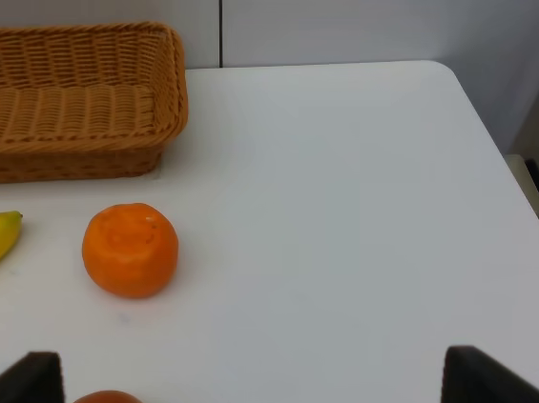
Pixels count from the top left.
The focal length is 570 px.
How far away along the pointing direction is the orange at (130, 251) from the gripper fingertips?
28.3 centimetres
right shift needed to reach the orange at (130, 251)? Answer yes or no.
No
